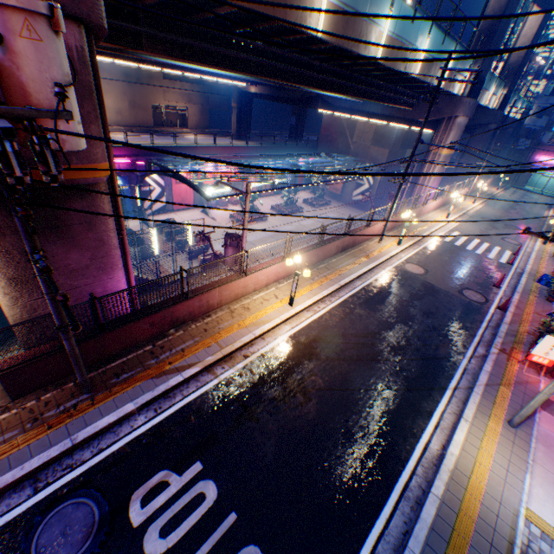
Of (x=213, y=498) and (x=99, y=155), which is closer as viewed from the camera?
(x=213, y=498)

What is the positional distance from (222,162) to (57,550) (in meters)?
7.38

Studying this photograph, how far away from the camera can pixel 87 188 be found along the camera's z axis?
7.25 metres

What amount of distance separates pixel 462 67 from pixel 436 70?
4.92 metres

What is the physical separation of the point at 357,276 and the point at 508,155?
53617mm

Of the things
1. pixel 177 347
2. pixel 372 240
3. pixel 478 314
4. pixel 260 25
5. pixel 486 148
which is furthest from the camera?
pixel 486 148

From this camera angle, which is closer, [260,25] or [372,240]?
[260,25]

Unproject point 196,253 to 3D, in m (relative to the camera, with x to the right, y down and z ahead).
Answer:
(-7.20, -2.12, 24.64)

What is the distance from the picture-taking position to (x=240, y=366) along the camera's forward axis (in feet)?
29.3

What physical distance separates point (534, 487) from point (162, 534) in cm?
877

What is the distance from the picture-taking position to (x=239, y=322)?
1030 cm

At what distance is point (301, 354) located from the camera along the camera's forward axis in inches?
383

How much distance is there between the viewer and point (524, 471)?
23.6ft

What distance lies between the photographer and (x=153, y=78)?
4272 cm

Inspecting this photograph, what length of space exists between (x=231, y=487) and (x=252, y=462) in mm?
681

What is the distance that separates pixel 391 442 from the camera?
24.8ft

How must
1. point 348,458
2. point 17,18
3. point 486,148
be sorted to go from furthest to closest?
1. point 486,148
2. point 348,458
3. point 17,18

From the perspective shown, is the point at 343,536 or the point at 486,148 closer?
the point at 343,536

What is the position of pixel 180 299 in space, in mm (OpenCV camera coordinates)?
(-3185, 757, 9141)

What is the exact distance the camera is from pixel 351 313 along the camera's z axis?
12.0 meters

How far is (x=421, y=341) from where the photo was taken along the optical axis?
1116 centimetres

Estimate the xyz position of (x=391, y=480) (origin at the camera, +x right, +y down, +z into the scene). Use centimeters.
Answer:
(280, 498, 677)

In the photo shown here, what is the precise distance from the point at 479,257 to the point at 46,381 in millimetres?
23753
